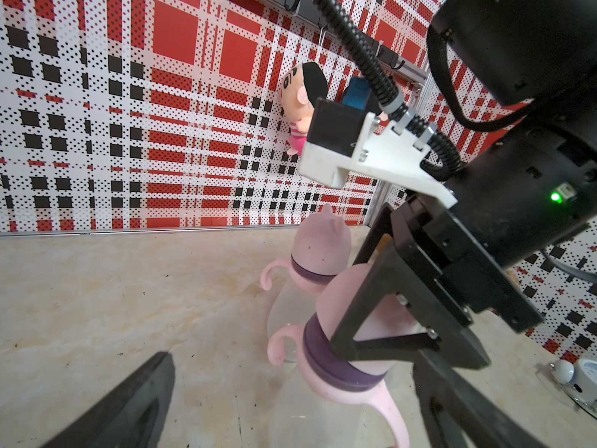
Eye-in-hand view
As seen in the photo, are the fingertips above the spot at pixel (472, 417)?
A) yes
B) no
A) yes
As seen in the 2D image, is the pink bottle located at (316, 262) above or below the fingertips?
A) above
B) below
A) above
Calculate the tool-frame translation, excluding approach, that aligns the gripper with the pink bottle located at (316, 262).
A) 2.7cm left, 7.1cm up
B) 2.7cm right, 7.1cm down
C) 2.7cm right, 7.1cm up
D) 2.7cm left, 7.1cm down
B) 2.7cm right, 7.1cm down
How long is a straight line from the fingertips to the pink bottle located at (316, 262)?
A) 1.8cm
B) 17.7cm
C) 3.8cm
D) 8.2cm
B) 17.7cm
